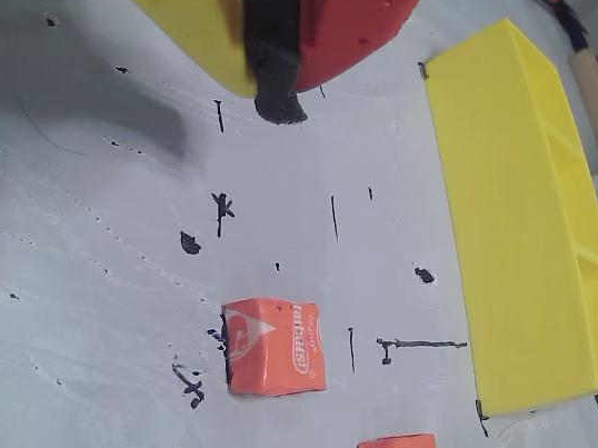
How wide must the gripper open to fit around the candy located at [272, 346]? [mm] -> That'd be about 49 millimeters.
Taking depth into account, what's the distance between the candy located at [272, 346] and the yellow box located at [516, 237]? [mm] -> That's roughly 243 millimeters.
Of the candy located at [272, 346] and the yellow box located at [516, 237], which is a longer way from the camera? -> My answer is the yellow box.
